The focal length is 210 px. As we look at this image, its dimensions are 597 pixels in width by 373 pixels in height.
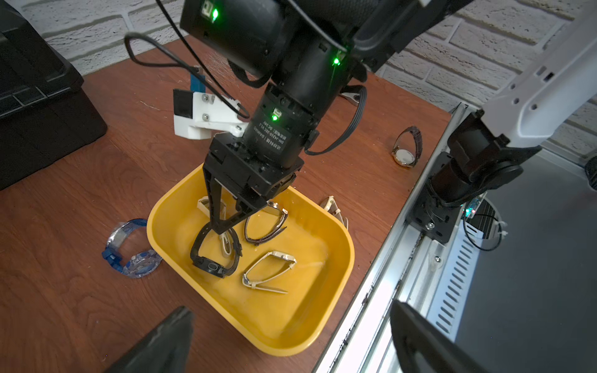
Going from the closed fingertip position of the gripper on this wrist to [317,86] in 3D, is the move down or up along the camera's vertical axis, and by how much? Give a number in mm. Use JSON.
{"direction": "up", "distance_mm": 124}

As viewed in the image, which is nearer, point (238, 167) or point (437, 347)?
point (437, 347)

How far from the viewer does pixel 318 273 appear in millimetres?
301

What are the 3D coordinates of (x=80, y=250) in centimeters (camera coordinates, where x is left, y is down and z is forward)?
(30.2, 7.9, 29.4)

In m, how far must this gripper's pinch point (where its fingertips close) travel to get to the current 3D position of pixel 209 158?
0.142

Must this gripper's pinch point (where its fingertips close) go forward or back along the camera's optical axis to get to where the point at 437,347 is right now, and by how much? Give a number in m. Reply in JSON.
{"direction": "back", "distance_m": 0.029}

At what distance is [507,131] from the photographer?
24.5 cm

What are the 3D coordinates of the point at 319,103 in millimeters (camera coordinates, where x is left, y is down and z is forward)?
(-20, -64, 164)

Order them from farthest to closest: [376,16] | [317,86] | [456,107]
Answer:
[456,107], [317,86], [376,16]

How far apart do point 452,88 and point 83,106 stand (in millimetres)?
789

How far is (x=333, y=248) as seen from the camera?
0.992ft

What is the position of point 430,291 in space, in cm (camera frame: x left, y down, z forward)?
(-19.7, 13.7, 30.3)

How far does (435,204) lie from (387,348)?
231 millimetres

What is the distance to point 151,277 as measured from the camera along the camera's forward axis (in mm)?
284

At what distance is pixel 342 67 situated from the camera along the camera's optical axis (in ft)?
0.507

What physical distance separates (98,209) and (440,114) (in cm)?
72.9

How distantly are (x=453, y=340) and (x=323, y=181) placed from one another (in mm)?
278

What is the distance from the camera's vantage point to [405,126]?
48.6cm

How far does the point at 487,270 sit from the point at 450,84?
17.63 inches

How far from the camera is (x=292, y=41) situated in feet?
0.501

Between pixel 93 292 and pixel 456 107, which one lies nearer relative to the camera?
pixel 93 292

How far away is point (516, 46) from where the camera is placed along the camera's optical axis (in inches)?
17.27

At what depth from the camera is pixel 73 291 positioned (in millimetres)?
269

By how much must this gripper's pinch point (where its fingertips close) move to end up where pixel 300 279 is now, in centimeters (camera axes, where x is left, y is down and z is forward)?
(-0.8, 6.7, 19.9)

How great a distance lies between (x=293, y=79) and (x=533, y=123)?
273 millimetres

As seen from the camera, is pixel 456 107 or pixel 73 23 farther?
pixel 456 107

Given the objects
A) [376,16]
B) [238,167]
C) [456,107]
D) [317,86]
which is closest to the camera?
[376,16]
